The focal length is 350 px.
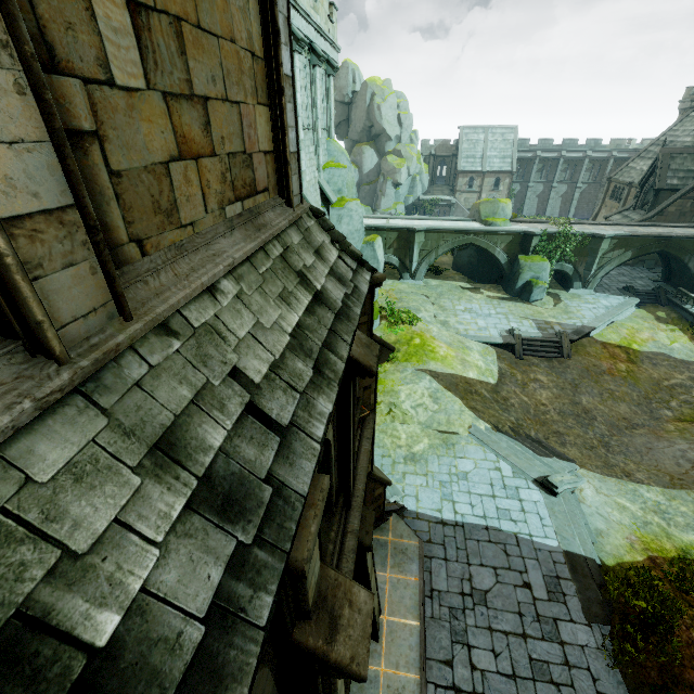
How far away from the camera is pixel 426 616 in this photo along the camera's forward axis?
392 inches

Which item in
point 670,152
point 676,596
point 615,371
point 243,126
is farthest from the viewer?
point 670,152

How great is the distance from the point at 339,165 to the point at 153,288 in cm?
1838

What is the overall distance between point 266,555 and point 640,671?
1236 centimetres

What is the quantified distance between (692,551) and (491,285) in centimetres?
2294

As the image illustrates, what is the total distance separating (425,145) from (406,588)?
63416 mm

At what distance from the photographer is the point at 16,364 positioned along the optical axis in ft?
5.70

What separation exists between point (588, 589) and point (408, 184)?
56.9 m

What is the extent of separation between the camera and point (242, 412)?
2.73 meters

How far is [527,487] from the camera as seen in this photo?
44.4ft

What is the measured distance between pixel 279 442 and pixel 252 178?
10.9 feet

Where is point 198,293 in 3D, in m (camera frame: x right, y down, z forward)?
(-1.24, -0.45, 2.92)

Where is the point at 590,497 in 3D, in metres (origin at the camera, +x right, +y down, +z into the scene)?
(9.75, 6.02, 13.90)

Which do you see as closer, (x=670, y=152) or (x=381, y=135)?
(x=670, y=152)

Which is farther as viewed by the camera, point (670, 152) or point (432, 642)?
point (670, 152)

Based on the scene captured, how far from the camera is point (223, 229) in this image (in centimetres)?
370

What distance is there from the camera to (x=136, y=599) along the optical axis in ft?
5.45

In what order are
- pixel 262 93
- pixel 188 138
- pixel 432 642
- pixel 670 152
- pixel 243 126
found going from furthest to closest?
pixel 670 152 → pixel 432 642 → pixel 262 93 → pixel 243 126 → pixel 188 138

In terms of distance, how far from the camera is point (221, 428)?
97.9 inches

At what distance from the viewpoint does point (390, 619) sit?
9648mm

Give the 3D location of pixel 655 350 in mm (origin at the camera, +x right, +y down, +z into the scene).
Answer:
(21407, 263, 24078)

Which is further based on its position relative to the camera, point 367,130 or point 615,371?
point 367,130

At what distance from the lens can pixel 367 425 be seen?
27.2ft
